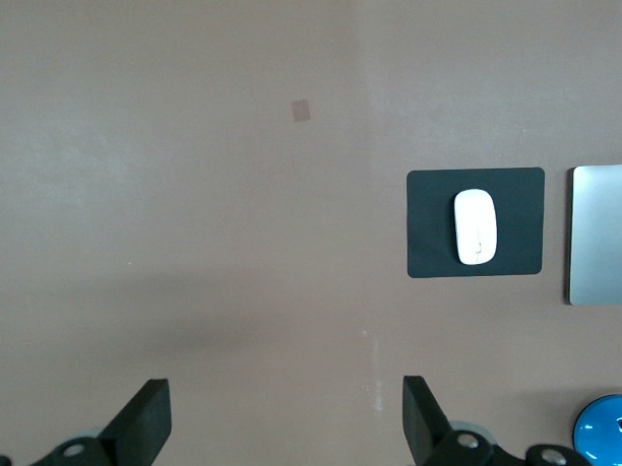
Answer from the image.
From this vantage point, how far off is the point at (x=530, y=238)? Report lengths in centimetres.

It's 59.2 centimetres away.

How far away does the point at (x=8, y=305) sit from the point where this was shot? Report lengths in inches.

Estimated at 24.0 inches.

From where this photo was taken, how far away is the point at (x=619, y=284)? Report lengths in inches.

It's about 23.4 inches away.

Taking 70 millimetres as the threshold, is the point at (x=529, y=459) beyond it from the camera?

Yes.

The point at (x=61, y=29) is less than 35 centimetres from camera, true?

No.

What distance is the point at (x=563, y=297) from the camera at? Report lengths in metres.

Estimated at 0.602 metres.

